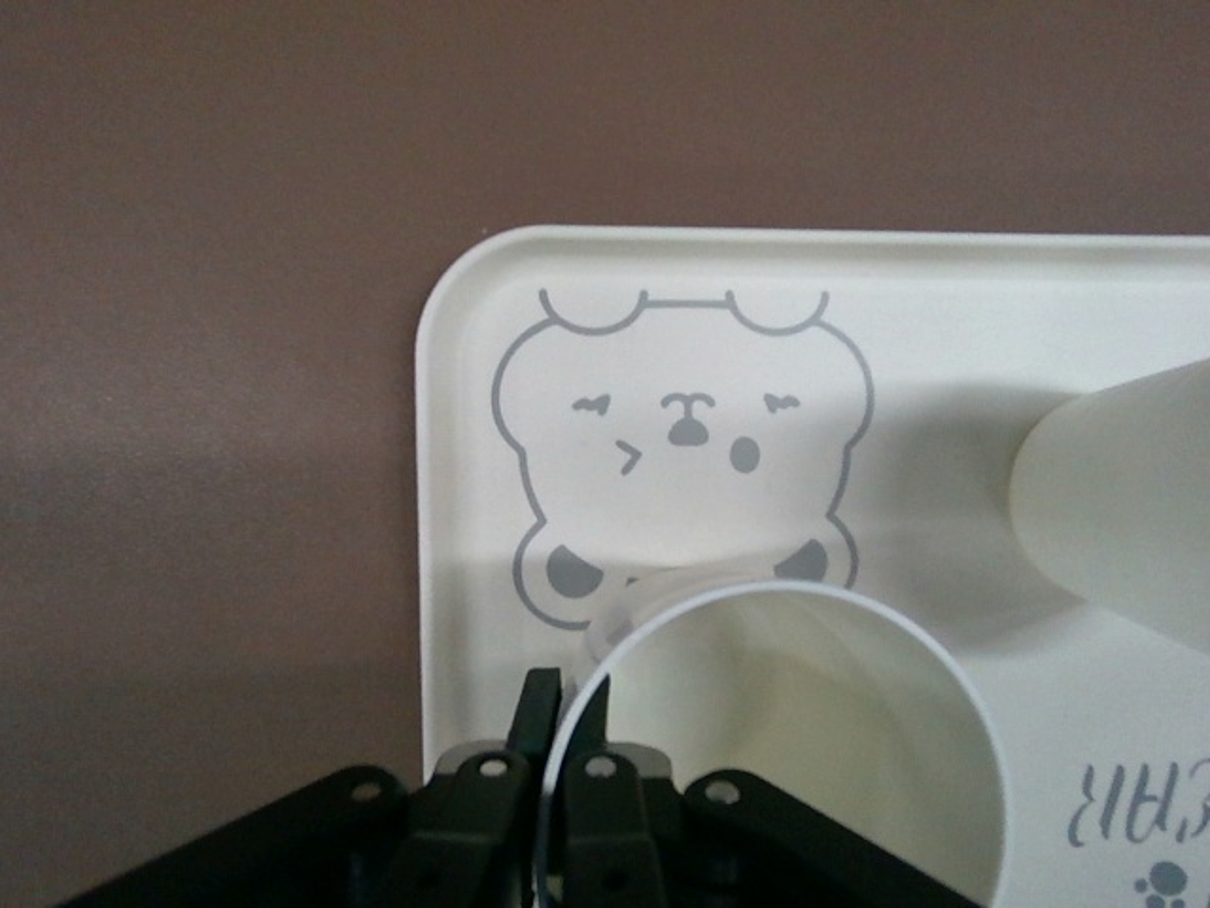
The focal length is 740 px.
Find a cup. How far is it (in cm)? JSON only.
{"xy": [796, 681], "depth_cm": 18.8}
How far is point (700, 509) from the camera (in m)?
0.199
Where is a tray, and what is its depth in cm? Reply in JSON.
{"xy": [796, 405], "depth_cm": 20.1}
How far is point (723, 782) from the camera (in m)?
0.112
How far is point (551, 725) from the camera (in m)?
0.138
